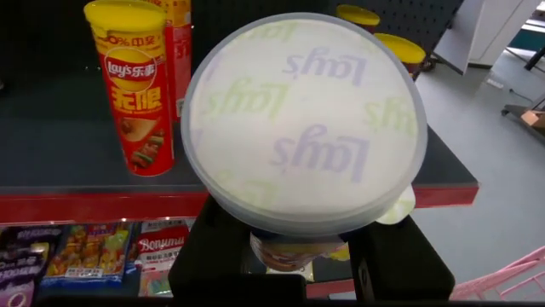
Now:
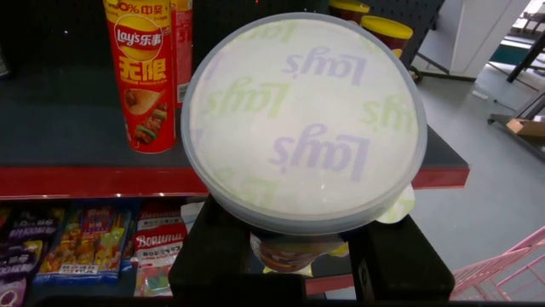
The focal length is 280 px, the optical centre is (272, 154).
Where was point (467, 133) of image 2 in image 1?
[479, 125]
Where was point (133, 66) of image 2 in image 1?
[126, 97]
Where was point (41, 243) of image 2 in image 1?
[47, 245]
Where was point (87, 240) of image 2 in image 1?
[92, 243]
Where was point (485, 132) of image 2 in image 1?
[499, 124]
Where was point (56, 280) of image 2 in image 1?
[62, 283]
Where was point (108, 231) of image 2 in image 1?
[112, 234]
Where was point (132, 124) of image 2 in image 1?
[128, 150]
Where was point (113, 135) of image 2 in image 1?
[111, 155]
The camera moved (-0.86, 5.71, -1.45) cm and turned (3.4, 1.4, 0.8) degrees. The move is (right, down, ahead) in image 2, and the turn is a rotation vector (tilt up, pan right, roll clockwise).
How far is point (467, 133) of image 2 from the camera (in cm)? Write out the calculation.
Same point in image 1: (479, 125)
Lens distortion: small
Without the rotation = (479, 125) rotated by (-3.4, -1.4, -0.8) degrees = (467, 139)
Shift in y = 139 - 133 = 6 px, too small to triangulate
Depth by eye: about 269.7 cm
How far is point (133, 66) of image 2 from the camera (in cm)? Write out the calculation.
Same point in image 1: (126, 97)
Lens distortion: small
Without the rotation = (126, 97) rotated by (-3.4, -1.4, -0.8) degrees = (118, 116)
Shift in y = 116 - 66 = 50 px
Pixels from centre = 116 - 154 = -38 px
Depth = (focal length * move down - pixels from centre * move ahead) / shift = (280 * 5.71 - (-38) * (-1.45)) / 50 = (1598.8 - 55.1) / 50 = 1543.7 / 50 = 30.9 cm
